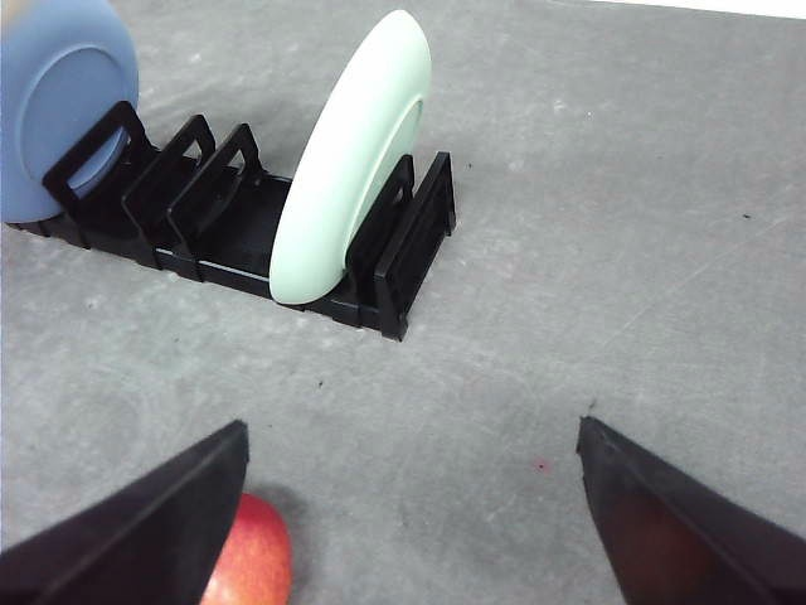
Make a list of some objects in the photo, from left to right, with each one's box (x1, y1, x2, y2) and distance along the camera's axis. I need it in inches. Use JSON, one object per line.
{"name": "black dish rack", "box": [11, 102, 456, 339], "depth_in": 19.1}
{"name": "red apple", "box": [200, 493, 291, 605], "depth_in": 11.1}
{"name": "light green plate", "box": [270, 10, 431, 304], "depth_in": 11.7}

